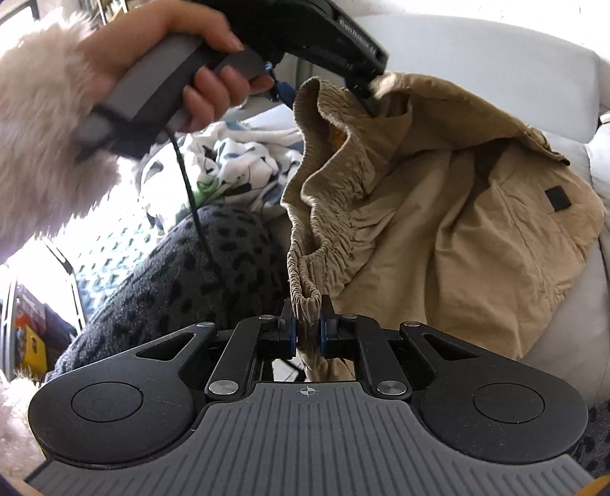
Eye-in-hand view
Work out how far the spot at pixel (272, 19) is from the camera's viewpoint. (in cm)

13 centimetres

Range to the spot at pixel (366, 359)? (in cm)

7 centimetres

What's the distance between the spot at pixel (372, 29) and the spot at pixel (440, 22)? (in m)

0.24 metres

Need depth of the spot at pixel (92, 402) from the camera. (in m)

0.04 metres

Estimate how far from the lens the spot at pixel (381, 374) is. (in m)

0.06 metres

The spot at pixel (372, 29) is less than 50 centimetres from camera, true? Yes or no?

no

